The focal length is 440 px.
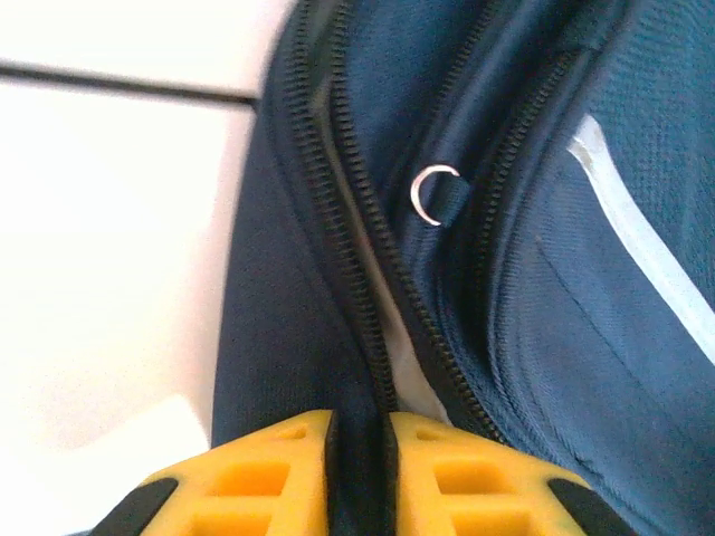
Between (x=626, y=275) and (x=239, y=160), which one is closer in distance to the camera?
(x=239, y=160)

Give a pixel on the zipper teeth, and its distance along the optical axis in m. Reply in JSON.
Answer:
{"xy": [342, 243], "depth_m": 0.093}

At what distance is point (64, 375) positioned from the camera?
9.4 cm

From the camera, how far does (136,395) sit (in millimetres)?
100

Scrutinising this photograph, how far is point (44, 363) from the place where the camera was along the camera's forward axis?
93 mm

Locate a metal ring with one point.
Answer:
(429,195)

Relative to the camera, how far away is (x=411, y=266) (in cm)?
11.0

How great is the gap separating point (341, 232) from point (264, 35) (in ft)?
0.20

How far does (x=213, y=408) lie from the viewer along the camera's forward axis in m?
0.10

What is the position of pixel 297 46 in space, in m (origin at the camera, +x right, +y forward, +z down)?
(-0.012, 0.093, -0.048)

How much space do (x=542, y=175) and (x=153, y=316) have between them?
0.321 feet

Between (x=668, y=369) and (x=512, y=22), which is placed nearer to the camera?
(x=512, y=22)

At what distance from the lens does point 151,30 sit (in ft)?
0.33

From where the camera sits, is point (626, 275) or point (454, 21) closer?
point (454, 21)

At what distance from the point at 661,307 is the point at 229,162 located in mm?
143

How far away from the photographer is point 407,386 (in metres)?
0.10

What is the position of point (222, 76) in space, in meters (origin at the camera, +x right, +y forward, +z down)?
(-0.033, 0.108, -0.048)

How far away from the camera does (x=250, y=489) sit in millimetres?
71

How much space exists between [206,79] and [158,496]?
0.09 metres
